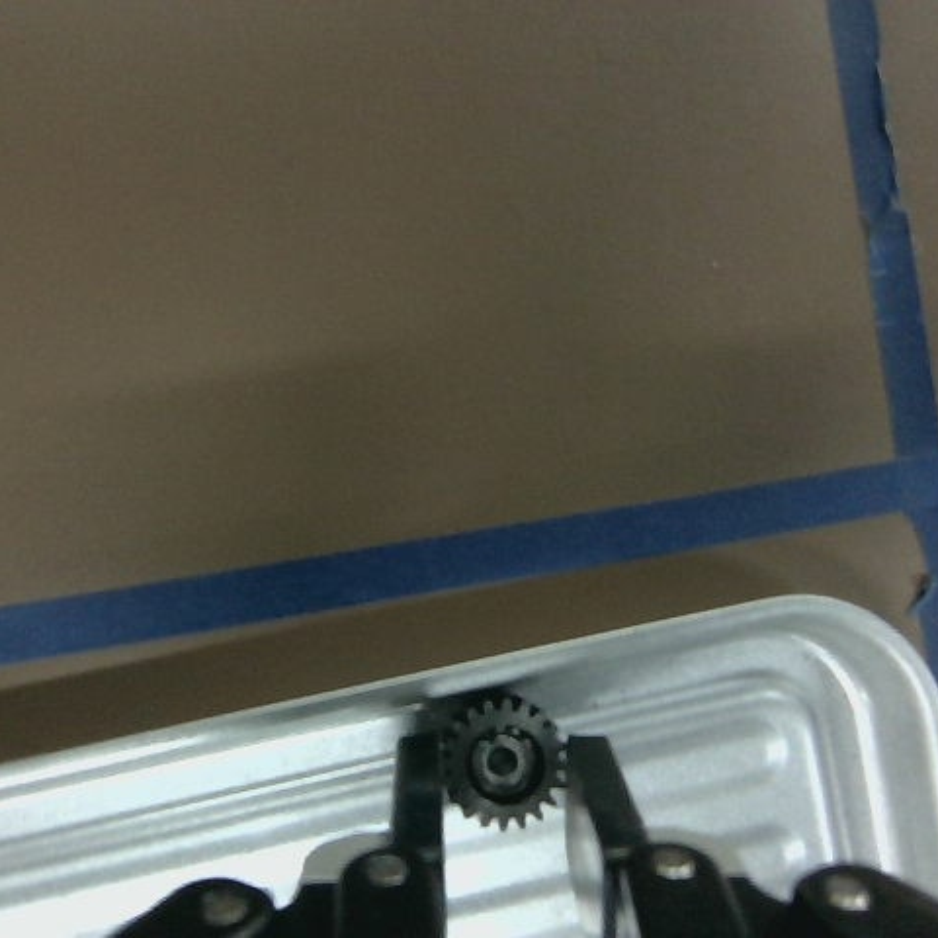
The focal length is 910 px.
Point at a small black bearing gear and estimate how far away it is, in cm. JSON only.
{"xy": [503, 747], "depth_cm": 15.2}
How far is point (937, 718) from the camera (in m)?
0.160
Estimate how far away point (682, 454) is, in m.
0.170
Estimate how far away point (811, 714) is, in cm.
16.9
